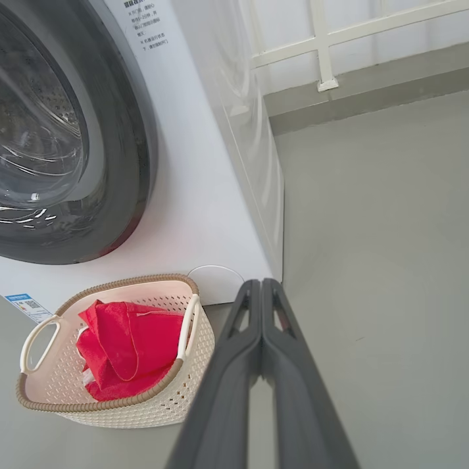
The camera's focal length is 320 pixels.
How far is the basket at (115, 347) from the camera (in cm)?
56.7
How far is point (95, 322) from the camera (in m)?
0.528
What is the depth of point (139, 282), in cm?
61.0
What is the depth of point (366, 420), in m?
0.454
